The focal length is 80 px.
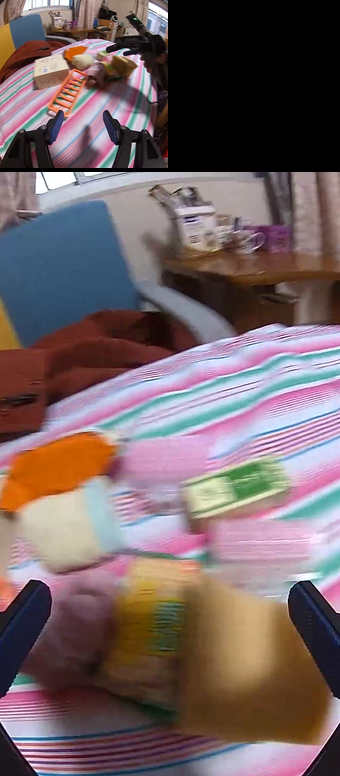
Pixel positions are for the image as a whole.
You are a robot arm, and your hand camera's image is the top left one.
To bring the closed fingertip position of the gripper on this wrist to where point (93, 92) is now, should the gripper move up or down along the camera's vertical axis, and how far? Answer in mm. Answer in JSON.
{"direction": "up", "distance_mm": 23}

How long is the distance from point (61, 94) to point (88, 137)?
0.397ft

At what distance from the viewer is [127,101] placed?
0.195 metres

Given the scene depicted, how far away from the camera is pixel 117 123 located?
0.260 ft

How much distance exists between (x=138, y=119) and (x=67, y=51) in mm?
307

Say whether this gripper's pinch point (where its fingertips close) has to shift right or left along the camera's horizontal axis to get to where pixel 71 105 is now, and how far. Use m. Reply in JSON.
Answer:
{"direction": "left", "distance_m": 0.029}

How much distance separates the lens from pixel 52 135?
62mm

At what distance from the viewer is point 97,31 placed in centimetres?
138.6

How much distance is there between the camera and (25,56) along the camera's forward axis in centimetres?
27.5

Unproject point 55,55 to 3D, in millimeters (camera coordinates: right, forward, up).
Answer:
(-100, 255, 102)

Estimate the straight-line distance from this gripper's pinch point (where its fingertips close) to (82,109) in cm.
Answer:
5.2

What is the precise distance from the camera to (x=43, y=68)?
200mm

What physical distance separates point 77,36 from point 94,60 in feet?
3.066

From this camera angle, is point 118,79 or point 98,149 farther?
point 118,79

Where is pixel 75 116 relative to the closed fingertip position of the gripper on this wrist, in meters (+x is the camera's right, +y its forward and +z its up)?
(-0.018, 0.036, -0.027)

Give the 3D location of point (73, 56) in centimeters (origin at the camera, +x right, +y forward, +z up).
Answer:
(-3.7, 27.2, 10.0)

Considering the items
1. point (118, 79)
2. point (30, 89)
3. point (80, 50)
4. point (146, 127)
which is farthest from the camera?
point (80, 50)

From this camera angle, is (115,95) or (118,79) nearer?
(115,95)

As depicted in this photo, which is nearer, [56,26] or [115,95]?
[115,95]

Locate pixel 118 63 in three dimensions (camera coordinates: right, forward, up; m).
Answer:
(0.122, 0.257, 0.072)

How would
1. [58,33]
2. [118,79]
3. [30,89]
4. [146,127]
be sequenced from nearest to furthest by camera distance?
[146,127], [30,89], [118,79], [58,33]

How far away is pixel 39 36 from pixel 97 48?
27.70 inches

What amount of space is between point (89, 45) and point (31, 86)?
409 millimetres

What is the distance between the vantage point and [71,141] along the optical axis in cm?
12.3

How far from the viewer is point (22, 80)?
0.229m

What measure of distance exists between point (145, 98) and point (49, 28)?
1.387m

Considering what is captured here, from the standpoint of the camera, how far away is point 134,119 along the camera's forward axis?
0.157 m
